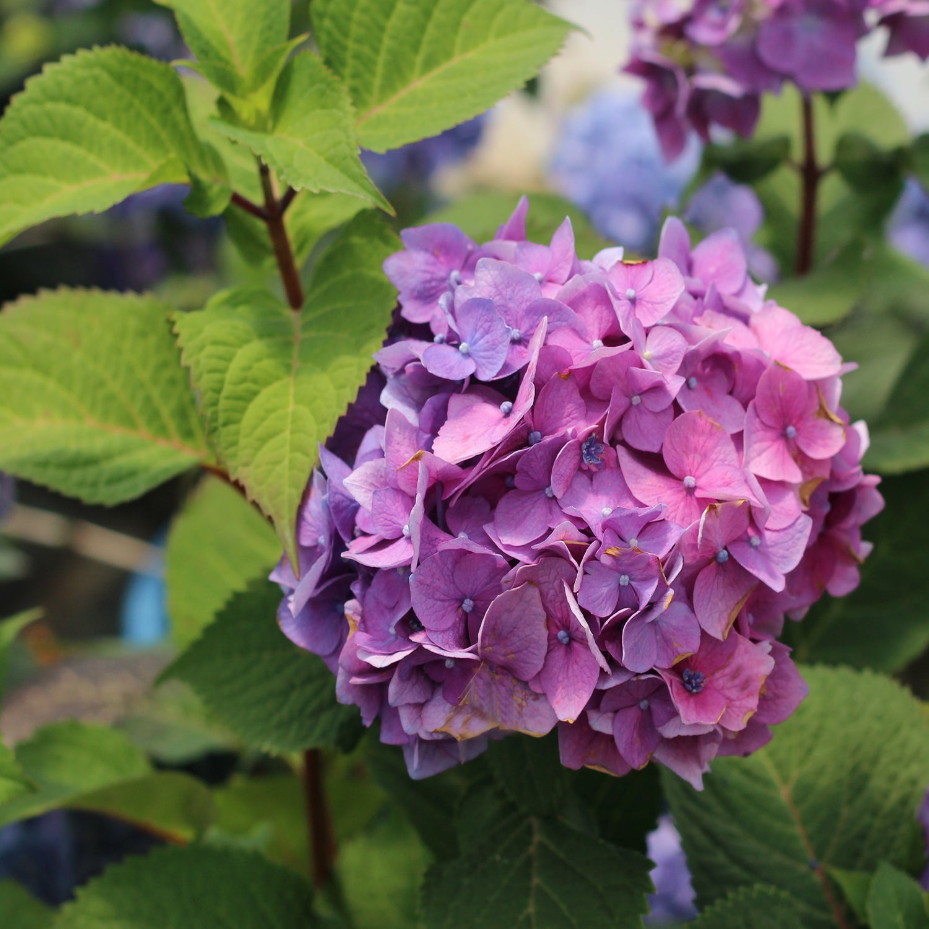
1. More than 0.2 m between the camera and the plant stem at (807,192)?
Yes.
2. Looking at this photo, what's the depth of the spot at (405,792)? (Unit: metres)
That's 0.428 m.
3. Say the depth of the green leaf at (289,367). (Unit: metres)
0.369 m.
